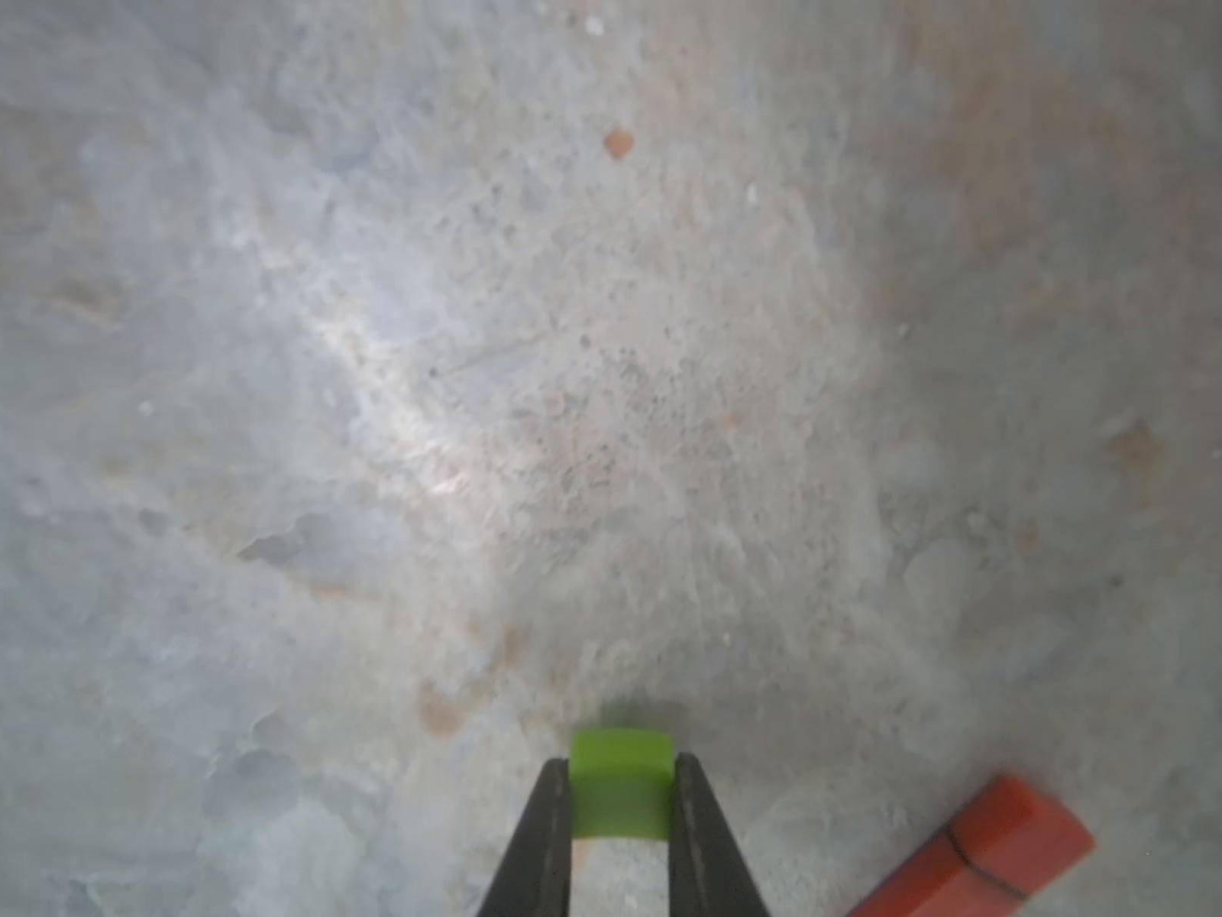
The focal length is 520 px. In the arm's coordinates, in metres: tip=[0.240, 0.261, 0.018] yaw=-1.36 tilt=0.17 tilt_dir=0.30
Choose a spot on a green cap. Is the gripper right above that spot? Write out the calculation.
Green cap: at (621, 792)
Going straight down, the gripper lands at: (620, 779)
Offset right in the picture ≈ 0.000 m
Offset up in the picture ≈ 0.004 m
Picture right, in the arm's axes = (cos(yaw), sin(yaw)) = (cos(-1.36), sin(-1.36)) = (0.209, -0.978)
Picture up, in the arm's axes = (-sin(yaw), cos(yaw)) = (0.978, 0.209)
Move = offset right · picture right + offset up · picture up = 0.000 · (0.209, -0.978) + 0.004 · (0.978, 0.209) = (0.004, 0.001) m
Target = tip + move = (0.240, 0.261) + (0.004, 0.001) = (0.244, 0.262) m
Distance to move = √(0.004² + 0.001²) = 0.004 m
Lined up (within 0.02 m)? 0.004 < 0.02, so yes
